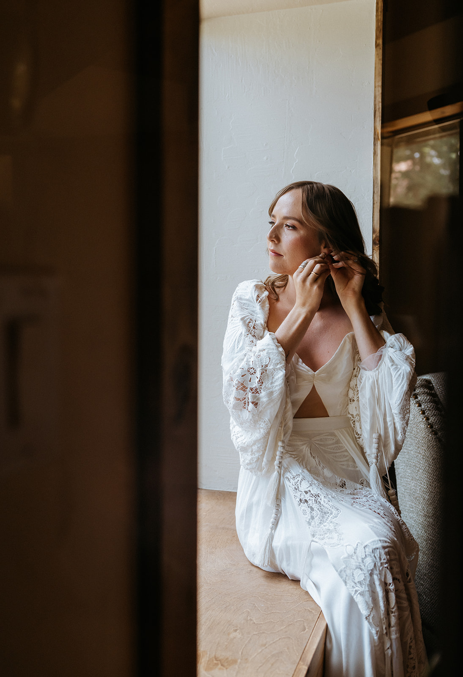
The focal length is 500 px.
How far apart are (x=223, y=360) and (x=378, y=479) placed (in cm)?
48

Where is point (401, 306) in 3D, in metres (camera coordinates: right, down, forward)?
(0.56, -0.10, 1.62)

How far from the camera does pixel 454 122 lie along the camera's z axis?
36cm

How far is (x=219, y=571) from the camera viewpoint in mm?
1252

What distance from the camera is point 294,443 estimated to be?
125 centimetres

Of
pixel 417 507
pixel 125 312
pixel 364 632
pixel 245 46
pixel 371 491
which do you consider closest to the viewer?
pixel 125 312

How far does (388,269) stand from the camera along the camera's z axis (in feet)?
5.49

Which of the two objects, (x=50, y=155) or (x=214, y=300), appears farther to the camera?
(x=214, y=300)

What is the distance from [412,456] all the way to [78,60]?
4.82 feet

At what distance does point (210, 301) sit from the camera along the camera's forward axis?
1.88 m

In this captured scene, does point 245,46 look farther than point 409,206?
Yes

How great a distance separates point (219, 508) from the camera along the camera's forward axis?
171 cm

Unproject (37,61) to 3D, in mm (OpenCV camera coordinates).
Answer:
(-81, -116, 207)

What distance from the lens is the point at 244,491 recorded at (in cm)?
130

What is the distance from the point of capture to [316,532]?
1085 millimetres

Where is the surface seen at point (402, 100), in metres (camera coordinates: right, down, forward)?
(0.36, -0.50, 1.04)

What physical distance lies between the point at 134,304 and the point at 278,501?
104 centimetres

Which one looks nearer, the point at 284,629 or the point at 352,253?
the point at 284,629

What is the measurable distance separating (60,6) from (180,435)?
0.21 metres

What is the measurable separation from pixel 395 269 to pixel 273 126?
68 centimetres

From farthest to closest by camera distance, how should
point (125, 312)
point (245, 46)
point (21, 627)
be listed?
point (245, 46) → point (125, 312) → point (21, 627)

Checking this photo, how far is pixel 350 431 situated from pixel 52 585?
1.16 metres

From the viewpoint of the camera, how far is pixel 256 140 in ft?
5.93
